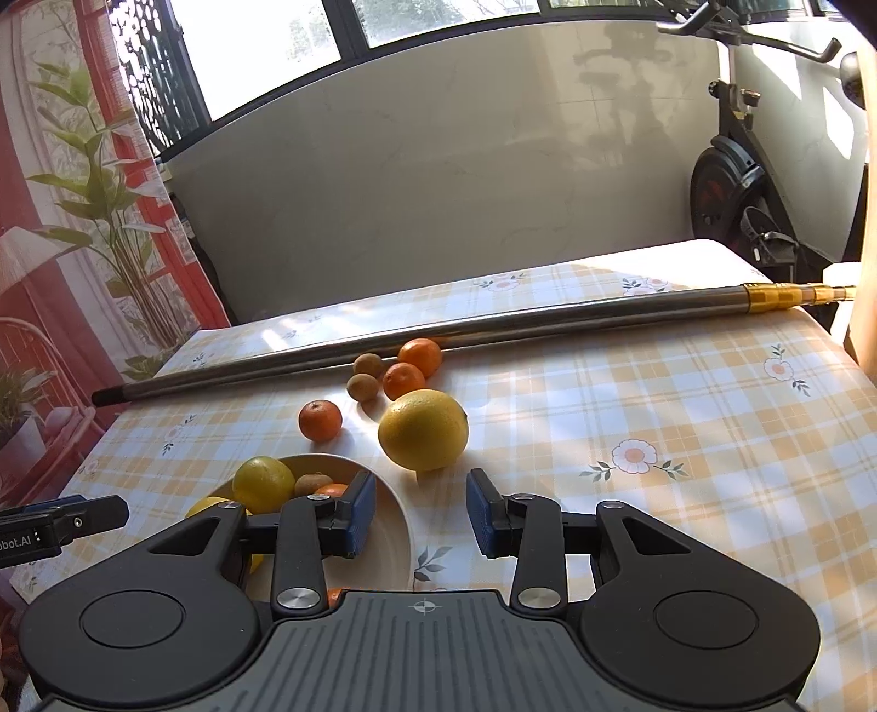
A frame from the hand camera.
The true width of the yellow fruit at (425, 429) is 6.2 cm.
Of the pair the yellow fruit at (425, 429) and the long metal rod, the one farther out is the long metal rod.
